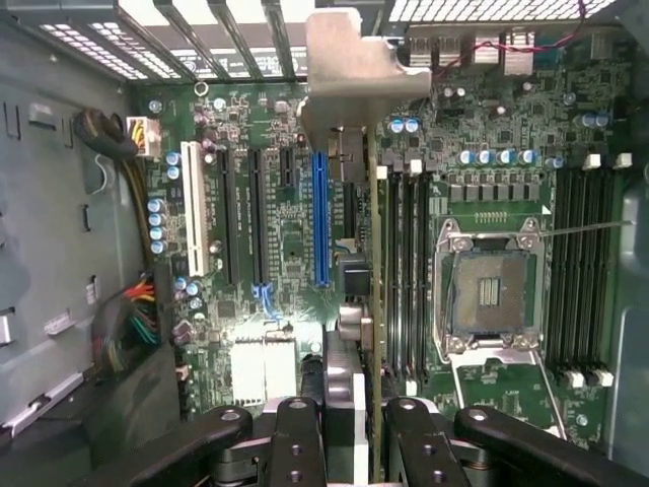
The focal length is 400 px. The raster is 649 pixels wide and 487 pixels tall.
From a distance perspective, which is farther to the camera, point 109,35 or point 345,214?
point 345,214

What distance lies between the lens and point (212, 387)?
0.931 feet

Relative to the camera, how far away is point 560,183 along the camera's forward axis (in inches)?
10.33

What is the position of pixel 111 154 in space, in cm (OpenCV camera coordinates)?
(-11.0, -4.8, 20.6)

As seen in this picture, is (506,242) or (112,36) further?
(506,242)

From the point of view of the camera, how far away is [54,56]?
0.604 feet

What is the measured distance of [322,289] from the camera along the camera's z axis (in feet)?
0.903

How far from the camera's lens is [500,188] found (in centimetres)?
26.0

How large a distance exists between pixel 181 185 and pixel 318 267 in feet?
0.345

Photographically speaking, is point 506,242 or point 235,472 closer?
point 235,472

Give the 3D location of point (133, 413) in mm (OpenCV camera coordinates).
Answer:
(-97, 85, 203)

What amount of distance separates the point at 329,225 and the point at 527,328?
15.8cm

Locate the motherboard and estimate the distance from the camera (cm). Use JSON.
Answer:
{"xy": [283, 245], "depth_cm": 27.0}

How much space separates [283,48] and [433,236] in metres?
0.151

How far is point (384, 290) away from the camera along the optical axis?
274 millimetres

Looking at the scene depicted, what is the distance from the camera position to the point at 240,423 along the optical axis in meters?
0.095

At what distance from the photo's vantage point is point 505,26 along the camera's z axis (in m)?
0.222

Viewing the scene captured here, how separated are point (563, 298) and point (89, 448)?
11.49 inches

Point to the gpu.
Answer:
[374, 273]
